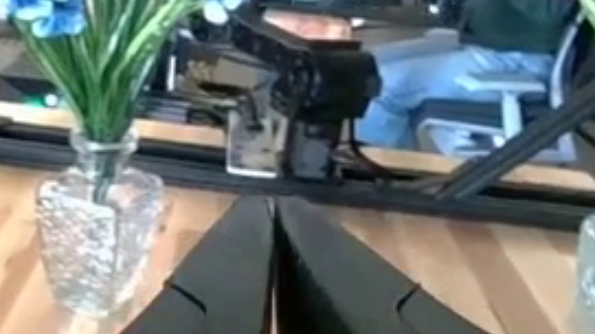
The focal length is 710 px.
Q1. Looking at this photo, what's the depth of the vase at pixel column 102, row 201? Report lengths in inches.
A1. Roughly 18 inches from the viewpoint.

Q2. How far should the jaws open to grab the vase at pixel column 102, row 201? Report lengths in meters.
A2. That'd be about 0.08 meters.

